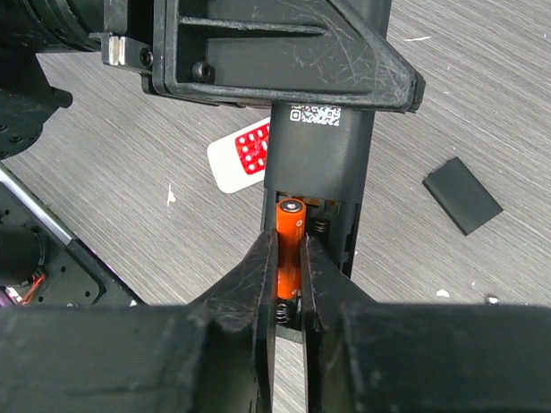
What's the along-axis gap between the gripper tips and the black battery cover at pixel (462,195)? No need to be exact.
Estimated 14 centimeters.

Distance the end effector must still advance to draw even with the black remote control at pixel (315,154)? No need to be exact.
The black remote control at pixel (315,154) is 2 centimeters ahead.

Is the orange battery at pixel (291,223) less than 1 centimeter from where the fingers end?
no

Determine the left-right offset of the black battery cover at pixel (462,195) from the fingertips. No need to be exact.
About 15 centimeters to the right, I think.

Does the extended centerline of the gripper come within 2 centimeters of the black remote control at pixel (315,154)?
no

